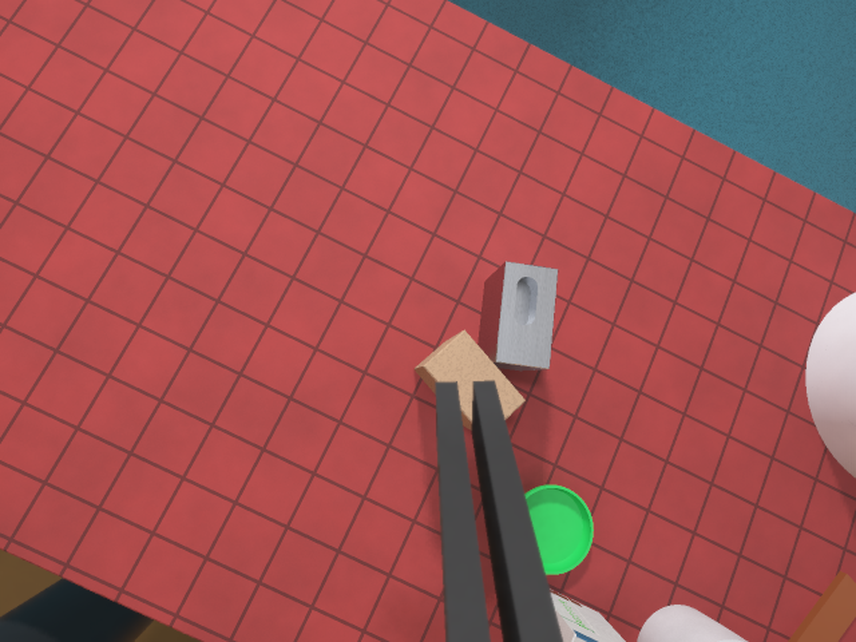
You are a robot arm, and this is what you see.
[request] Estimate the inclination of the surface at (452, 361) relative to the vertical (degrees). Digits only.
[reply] 90
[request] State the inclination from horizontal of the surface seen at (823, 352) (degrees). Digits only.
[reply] 88
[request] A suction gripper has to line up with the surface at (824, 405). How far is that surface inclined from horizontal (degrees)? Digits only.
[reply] 88
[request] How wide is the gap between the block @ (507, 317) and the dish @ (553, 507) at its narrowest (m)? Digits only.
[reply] 0.082
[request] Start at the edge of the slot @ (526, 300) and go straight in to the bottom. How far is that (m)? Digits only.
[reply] 0.014
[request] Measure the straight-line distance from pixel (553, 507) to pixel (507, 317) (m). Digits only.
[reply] 0.151
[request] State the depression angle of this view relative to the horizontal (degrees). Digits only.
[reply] 81
